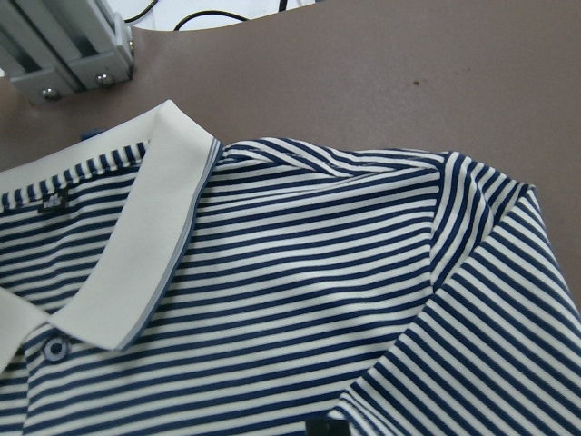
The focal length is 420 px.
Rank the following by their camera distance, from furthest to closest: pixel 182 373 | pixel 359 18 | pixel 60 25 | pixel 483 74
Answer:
1. pixel 359 18
2. pixel 483 74
3. pixel 60 25
4. pixel 182 373

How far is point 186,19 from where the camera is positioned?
13.95 inches

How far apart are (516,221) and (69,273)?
0.214 m

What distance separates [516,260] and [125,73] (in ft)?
0.749

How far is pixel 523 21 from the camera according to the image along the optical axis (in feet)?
0.808

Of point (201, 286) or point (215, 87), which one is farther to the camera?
point (215, 87)

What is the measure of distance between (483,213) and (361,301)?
70mm

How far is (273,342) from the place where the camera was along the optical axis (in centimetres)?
18.6

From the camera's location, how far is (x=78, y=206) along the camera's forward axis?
0.217 metres

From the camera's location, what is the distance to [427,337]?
17.7 cm

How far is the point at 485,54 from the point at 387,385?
18.9 centimetres

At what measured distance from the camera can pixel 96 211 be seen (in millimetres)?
215

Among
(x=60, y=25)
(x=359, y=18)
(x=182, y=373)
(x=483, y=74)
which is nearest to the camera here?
(x=182, y=373)

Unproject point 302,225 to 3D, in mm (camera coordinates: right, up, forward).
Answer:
(5, -4, 205)

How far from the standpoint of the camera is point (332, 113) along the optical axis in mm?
234

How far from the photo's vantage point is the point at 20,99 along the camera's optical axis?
0.834 feet

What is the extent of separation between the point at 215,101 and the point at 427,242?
0.142 metres

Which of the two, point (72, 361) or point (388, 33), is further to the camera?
point (388, 33)

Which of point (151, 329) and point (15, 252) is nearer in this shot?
point (151, 329)

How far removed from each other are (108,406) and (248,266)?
0.085 m

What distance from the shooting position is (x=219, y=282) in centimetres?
19.9

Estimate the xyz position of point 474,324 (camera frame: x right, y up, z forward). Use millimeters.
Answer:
(77, -45, 176)

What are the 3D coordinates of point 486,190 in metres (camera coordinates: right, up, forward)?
(0.092, 0.012, 0.198)
